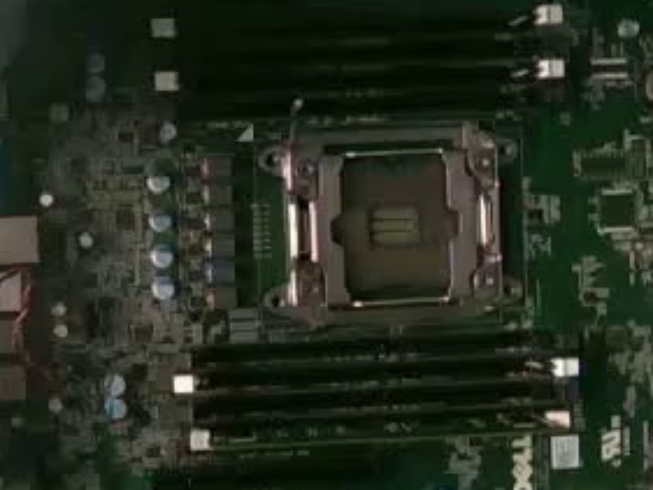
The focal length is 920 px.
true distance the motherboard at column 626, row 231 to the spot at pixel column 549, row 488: 10.9 cm
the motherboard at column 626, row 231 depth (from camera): 39.4 cm
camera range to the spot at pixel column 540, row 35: 37.7 cm
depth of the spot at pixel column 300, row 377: 36.3 cm
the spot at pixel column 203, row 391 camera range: 34.7 cm
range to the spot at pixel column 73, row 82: 34.4 cm
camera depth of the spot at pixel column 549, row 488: 39.0 cm
